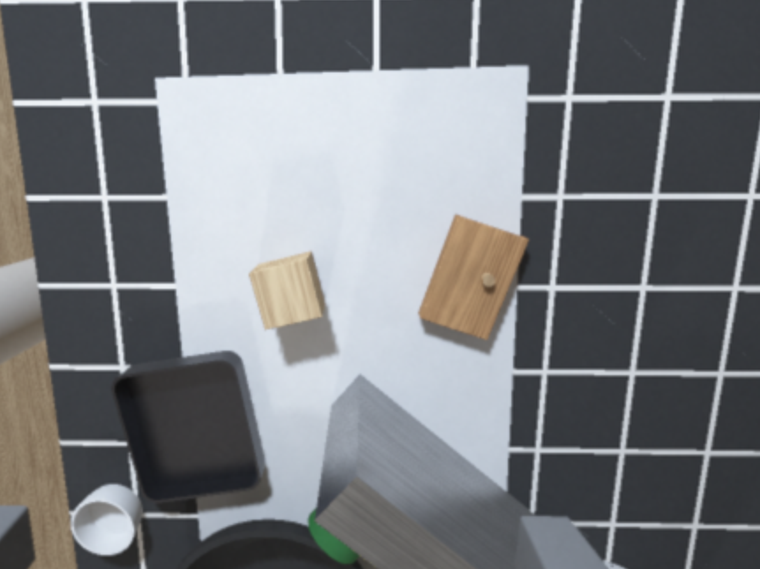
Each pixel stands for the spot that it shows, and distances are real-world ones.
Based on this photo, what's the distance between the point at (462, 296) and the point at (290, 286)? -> about 106 mm
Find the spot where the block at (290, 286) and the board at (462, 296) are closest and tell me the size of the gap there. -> about 59 mm
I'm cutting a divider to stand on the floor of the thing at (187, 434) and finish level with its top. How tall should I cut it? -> about 19 mm
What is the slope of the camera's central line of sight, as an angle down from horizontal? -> about 79°
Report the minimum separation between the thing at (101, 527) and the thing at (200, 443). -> about 16 mm
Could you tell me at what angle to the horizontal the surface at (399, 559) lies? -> about 0°
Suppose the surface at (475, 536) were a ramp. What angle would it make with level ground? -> about 90°
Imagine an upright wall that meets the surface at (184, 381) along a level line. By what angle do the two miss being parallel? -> about 90°
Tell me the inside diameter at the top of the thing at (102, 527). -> about 40 mm
